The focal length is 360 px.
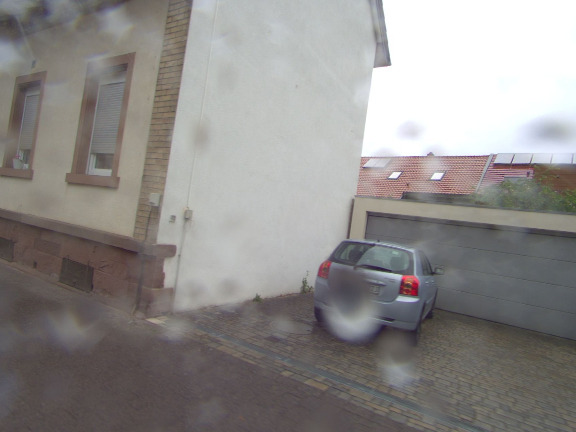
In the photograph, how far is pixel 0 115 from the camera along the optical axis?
8.04 meters

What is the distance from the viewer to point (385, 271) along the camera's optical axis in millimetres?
5103

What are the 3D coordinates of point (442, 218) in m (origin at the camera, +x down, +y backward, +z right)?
(0.06, -8.96, 3.90)

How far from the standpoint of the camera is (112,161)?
552 centimetres

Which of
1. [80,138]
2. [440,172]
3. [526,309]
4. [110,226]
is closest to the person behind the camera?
[110,226]

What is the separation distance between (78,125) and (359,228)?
7.09 metres

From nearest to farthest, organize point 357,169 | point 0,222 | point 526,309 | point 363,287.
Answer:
point 363,287, point 0,222, point 526,309, point 357,169

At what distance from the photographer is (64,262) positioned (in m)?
5.94

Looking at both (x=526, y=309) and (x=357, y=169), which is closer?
(x=526, y=309)

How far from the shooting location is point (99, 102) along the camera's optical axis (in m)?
6.29

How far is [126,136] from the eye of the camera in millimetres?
5463

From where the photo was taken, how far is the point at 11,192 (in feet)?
24.0

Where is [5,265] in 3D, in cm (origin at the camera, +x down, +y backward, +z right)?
(94, -695, -552)

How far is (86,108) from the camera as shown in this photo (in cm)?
616

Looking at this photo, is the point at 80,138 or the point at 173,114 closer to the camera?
the point at 173,114

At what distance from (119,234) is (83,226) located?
1.03 metres

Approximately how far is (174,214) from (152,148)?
36.3 inches

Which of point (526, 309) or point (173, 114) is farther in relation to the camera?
point (526, 309)

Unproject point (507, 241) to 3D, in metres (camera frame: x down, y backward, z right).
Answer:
(0.58, -8.29, 5.14)

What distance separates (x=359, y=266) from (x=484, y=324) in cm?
464

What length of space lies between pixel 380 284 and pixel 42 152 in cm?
663

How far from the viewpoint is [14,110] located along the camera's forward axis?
7650mm

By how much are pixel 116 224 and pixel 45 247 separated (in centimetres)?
196
